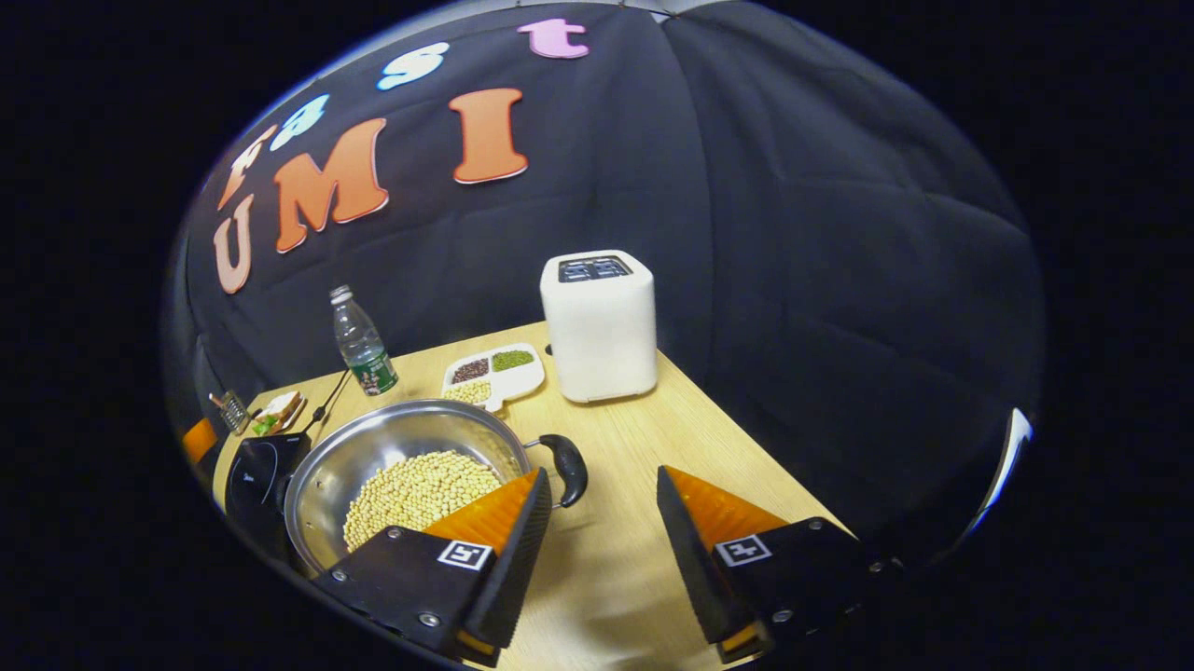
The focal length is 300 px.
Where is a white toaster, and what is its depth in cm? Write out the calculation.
Position in the image: (594, 282)
Endpoints: (549, 332), (654, 317)
Span in pixels = sqrt((654 - 549)^2 + (332 - 317)^2) = 106 px
Actual span: about 11.1 cm
Distance from the camera = focal length * actual span / span in pixels = 300 * 11.1 / 106 = 31.4 cm
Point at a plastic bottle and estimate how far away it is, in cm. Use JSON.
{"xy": [362, 350], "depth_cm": 29.1}
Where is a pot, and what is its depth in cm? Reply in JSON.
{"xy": [408, 430], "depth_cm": 26.5}
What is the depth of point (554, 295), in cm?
28.8
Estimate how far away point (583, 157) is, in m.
0.552
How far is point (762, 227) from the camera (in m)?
0.557
